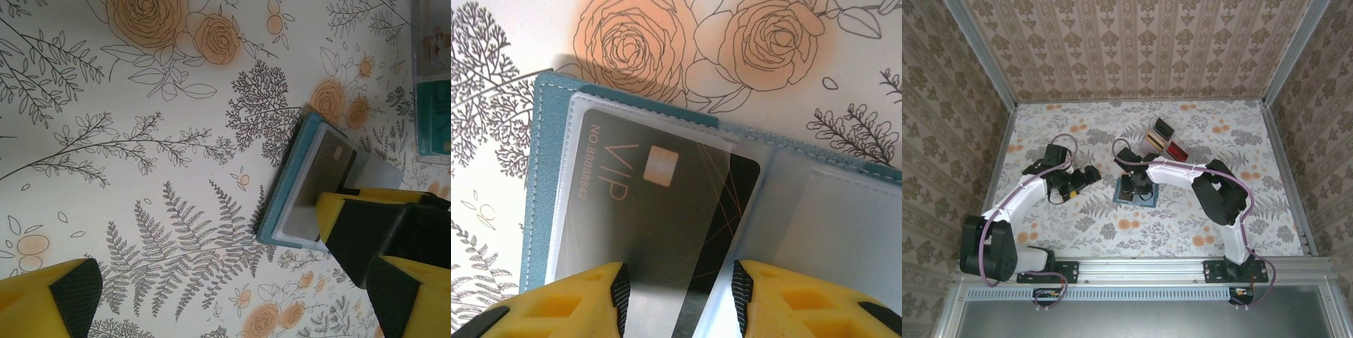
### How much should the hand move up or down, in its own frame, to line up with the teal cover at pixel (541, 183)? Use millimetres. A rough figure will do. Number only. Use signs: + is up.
27

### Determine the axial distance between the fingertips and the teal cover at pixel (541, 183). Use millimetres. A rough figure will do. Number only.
14

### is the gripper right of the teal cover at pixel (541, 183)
Yes.

